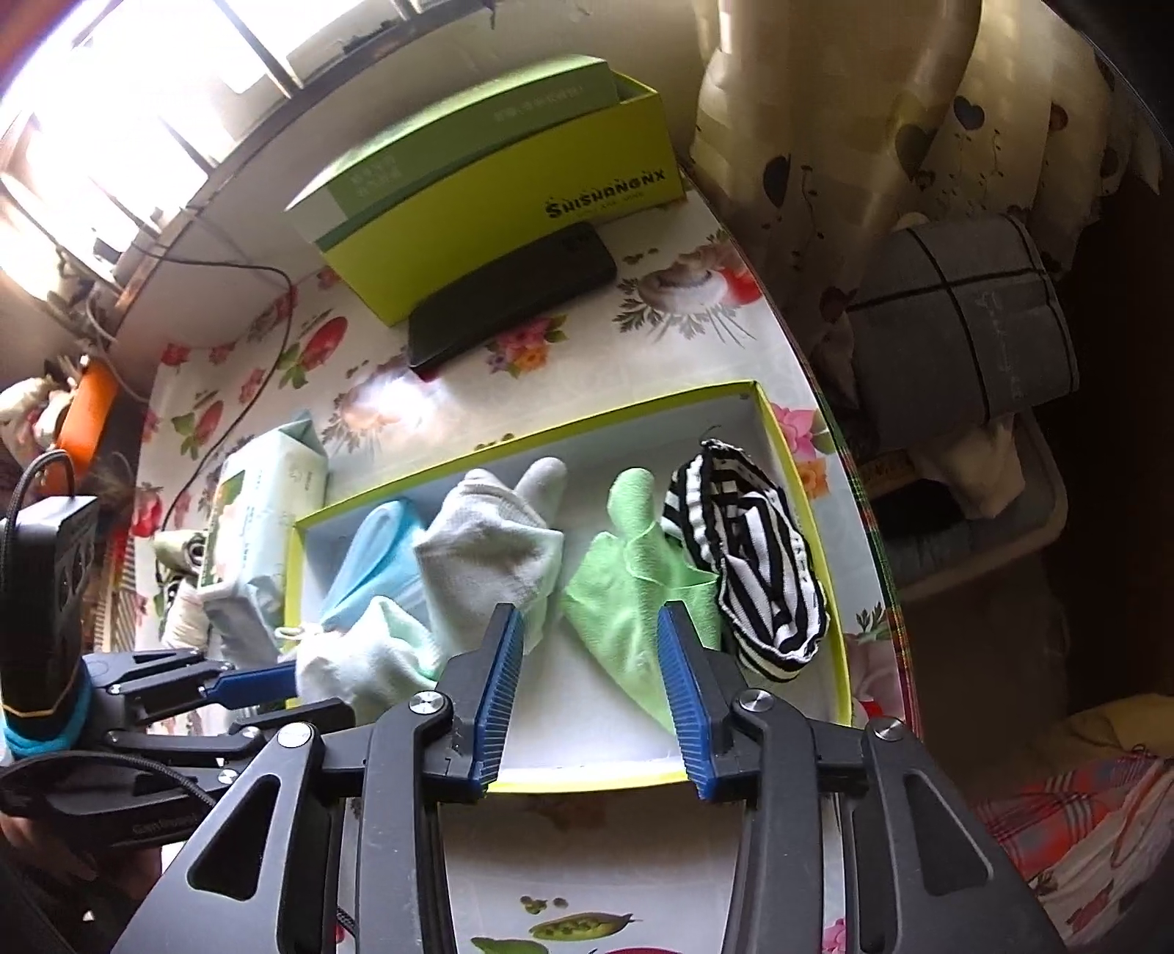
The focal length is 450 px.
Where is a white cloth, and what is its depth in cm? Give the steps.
Location: (491, 548)
Edges: (416, 556), (561, 556)
Size in the image = 561 - 416 = 145 px
Real size ≈ 6.0 cm
Distance from the camera = focal length * real size / size in the image = 450 * 6.0 / 145 = 18.6 cm
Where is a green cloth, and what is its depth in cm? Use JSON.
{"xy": [621, 634], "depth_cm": 17.2}
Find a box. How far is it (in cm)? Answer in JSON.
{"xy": [605, 164], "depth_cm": 25.7}
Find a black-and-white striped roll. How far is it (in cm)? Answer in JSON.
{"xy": [727, 511], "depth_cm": 16.2}
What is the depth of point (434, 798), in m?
0.062
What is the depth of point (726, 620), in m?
0.146
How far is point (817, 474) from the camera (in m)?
0.186
